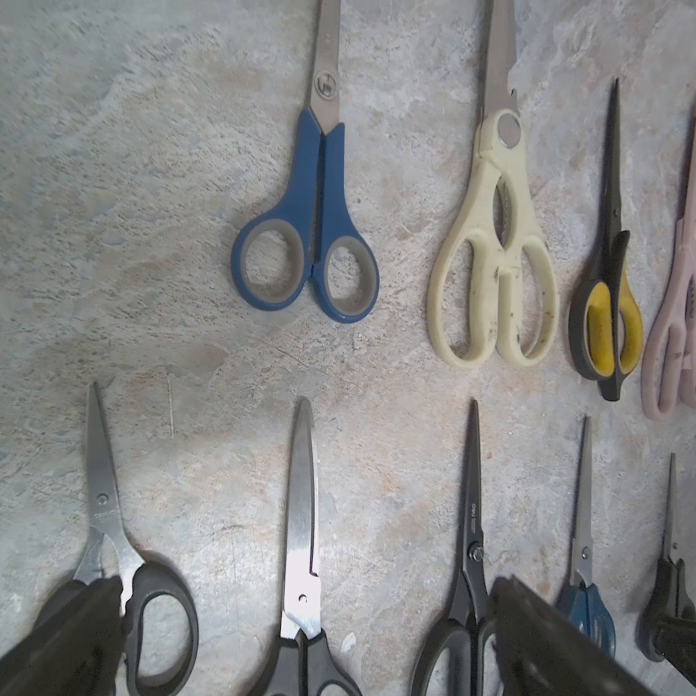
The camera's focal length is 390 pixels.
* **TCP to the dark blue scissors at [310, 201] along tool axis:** 110 millimetres
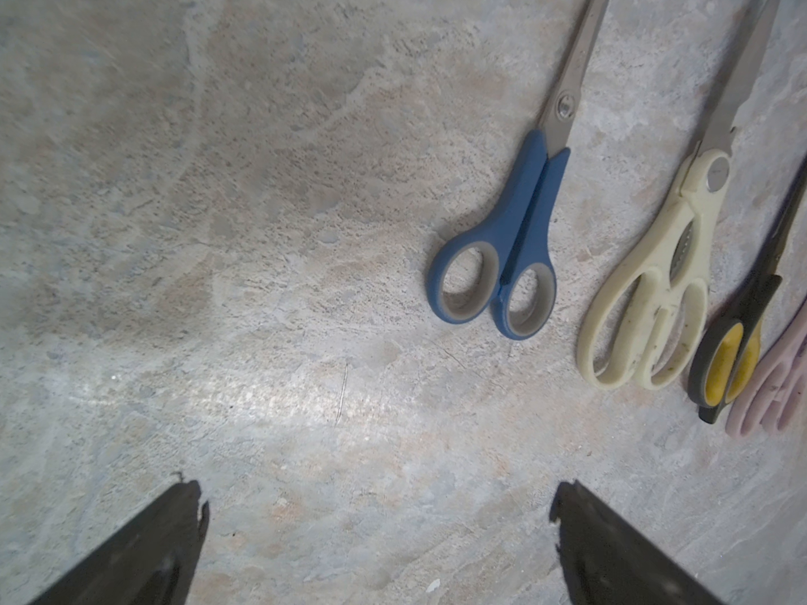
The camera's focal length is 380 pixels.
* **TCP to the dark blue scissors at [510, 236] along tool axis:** 82 millimetres
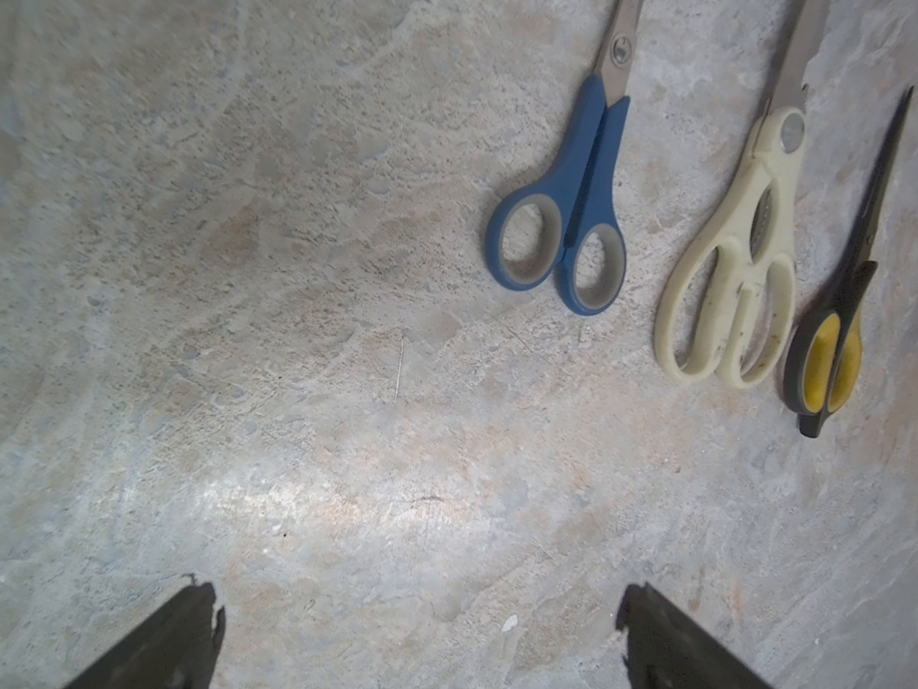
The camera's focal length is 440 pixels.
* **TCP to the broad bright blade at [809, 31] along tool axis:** 169 millimetres
